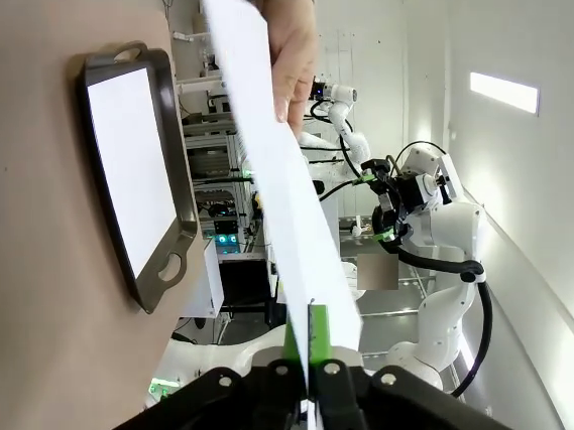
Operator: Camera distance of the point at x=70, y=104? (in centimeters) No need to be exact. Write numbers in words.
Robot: Thirty-eight centimetres
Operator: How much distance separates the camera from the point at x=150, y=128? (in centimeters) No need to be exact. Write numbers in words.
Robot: Sixty centimetres
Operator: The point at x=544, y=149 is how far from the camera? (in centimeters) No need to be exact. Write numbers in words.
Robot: Two hundred eight centimetres
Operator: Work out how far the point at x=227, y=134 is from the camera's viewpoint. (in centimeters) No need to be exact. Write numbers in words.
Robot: Two hundred six centimetres
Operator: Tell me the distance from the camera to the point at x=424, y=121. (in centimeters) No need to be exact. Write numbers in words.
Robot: Four hundred forty-two centimetres
